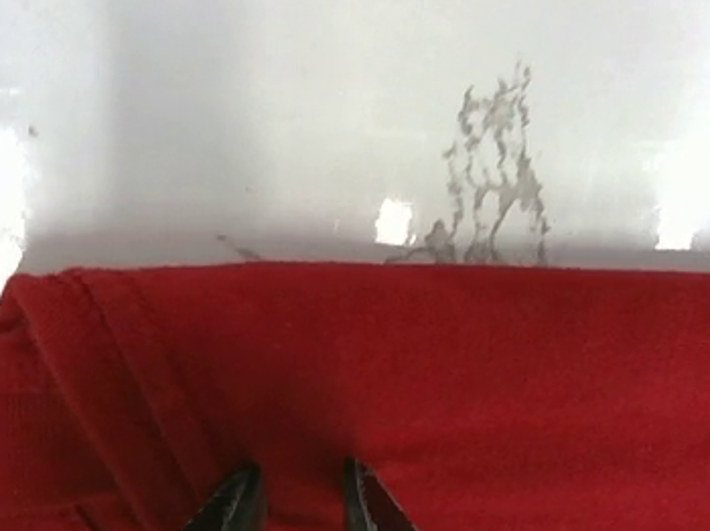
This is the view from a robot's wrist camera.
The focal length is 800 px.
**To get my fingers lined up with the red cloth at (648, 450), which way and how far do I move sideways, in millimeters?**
68 millimeters right

